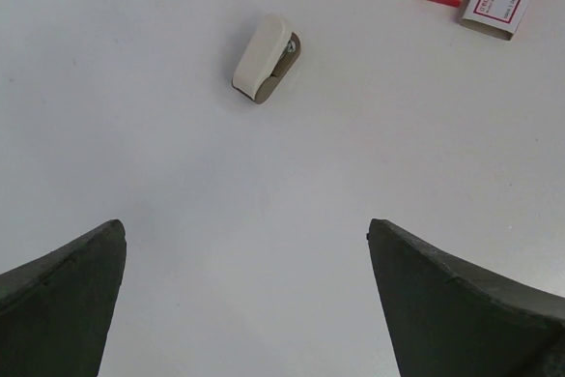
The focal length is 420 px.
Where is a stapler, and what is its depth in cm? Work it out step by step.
Position in the image: (273, 49)
Edge pixels: (241, 91), (290, 24)
Apparent size = √((290 − 241)² + (91 − 24)²) = 83 px
True size ≈ 6.2 cm
Distance = focal length × true size / apparent size = 420 × 6.2 / 83 = 31.4 cm
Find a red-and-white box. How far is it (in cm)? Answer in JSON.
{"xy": [494, 13], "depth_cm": 30.5}
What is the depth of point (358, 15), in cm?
34.1
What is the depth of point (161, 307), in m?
0.350
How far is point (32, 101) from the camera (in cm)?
40.3
